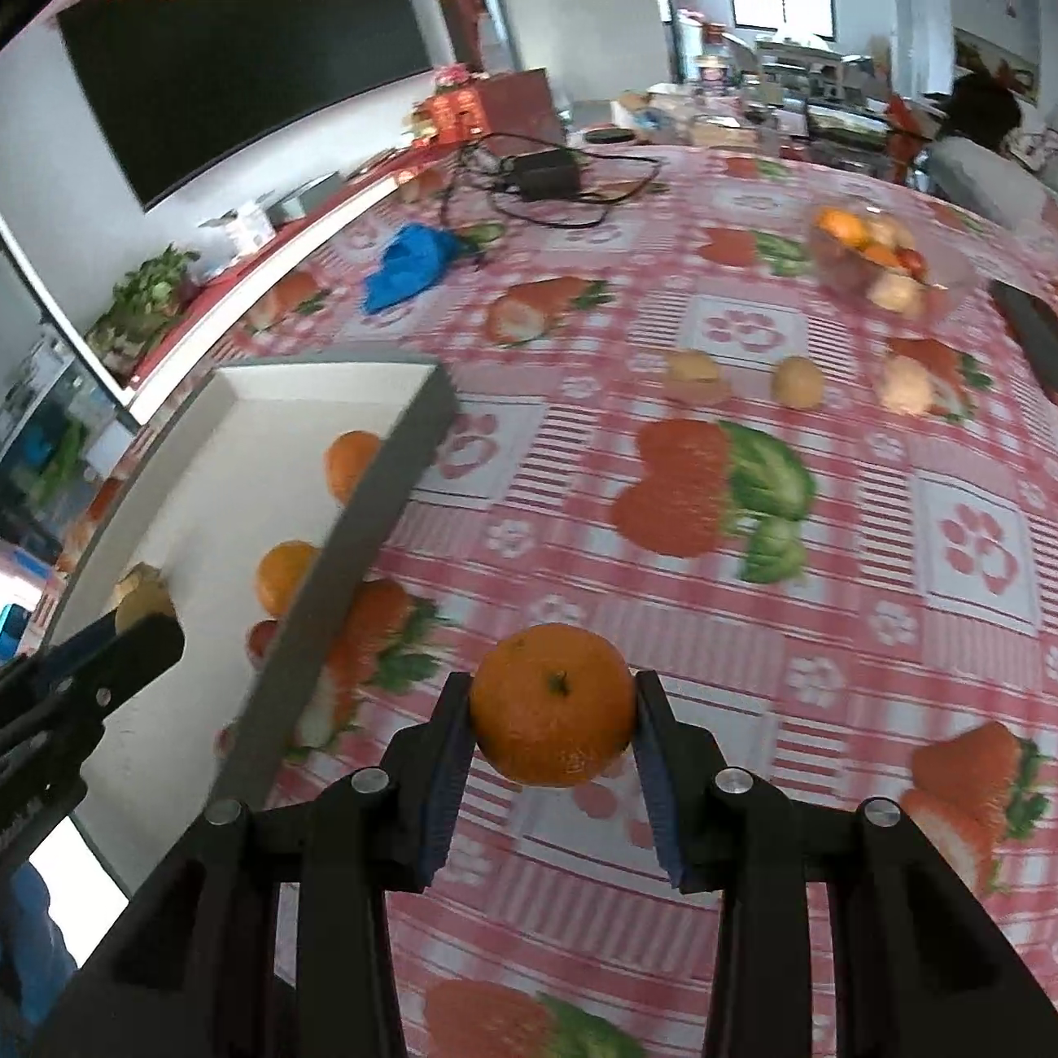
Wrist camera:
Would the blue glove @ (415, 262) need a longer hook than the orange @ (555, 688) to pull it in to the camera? yes
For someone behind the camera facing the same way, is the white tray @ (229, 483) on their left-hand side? yes
